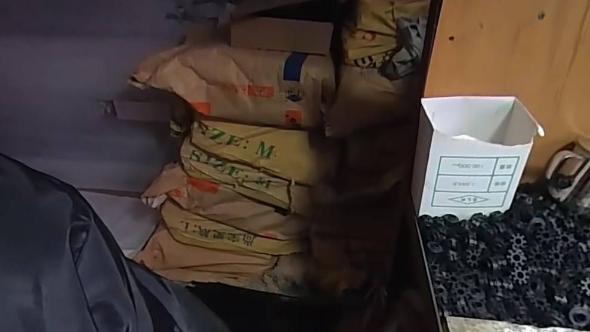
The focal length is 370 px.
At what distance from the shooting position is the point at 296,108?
37.13 inches

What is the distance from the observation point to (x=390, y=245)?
116.4 cm

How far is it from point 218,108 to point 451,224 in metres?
0.685

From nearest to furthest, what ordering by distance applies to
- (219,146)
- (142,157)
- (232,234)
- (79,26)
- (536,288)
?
(536,288) < (219,146) < (232,234) < (79,26) < (142,157)

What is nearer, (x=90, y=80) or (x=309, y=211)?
(x=309, y=211)

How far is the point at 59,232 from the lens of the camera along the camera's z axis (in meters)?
0.169

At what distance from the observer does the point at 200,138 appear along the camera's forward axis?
1065 mm

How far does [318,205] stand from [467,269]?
0.697m

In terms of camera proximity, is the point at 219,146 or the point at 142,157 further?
the point at 142,157

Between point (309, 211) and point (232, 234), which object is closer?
point (309, 211)

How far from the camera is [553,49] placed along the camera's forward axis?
441 millimetres

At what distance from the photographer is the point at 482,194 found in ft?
1.564

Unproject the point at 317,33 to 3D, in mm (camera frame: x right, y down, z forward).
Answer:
(55, -334, 925)

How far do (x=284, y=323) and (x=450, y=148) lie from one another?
1.091 m

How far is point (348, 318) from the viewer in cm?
125.6

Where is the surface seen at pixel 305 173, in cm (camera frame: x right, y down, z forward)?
(3.0, 2.1, 104.7)

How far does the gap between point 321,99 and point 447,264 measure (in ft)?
1.755

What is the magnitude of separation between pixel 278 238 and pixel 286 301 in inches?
9.57

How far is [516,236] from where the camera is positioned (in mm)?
451

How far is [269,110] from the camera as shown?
959 mm

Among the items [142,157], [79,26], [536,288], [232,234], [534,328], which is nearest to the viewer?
[534,328]

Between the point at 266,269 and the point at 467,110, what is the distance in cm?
101.4

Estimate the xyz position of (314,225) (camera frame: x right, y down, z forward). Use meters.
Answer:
(0.061, 0.190, 1.186)
